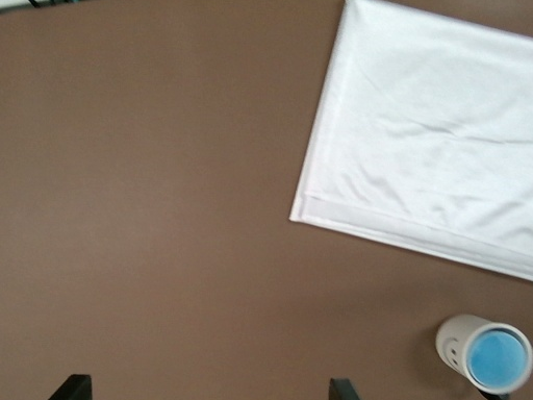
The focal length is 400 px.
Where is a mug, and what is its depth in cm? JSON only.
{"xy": [452, 340], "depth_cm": 58.0}
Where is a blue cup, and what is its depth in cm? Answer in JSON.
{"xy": [499, 357], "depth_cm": 54.3}
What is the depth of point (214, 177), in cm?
61.7
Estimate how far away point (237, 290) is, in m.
0.622
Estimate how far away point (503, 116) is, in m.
0.612
